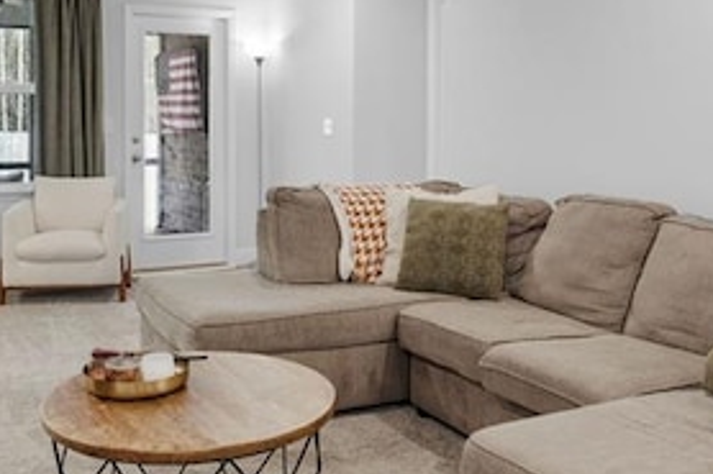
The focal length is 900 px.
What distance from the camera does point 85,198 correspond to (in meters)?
6.24

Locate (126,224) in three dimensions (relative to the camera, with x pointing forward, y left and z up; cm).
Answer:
(629, 163, 10)

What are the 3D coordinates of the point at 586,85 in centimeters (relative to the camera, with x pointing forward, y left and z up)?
(419, -106, 71)

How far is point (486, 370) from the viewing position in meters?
3.22

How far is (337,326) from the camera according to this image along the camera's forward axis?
12.2ft

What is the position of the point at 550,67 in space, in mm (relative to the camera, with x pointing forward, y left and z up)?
(4373, -939, 832)

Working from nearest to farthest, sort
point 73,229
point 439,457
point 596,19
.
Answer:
point 439,457 < point 596,19 < point 73,229

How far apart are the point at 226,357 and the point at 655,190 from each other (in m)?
2.04

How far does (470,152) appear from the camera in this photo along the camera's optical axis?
496 cm

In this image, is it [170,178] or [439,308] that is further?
[170,178]

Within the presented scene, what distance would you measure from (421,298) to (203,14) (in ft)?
13.0

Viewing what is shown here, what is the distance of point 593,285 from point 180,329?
164 cm

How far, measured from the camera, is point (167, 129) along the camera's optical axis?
280 inches

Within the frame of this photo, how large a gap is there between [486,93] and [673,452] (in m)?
2.87

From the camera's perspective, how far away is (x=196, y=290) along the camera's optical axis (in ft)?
12.9

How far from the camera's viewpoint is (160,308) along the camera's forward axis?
392 centimetres

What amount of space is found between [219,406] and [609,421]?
1020mm

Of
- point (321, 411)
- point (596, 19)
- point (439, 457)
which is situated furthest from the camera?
point (596, 19)

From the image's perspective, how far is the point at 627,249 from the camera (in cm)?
359

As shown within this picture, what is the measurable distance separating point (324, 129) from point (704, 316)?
12.7 feet

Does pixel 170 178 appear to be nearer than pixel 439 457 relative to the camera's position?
No

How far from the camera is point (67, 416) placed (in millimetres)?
2387

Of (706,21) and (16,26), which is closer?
(706,21)
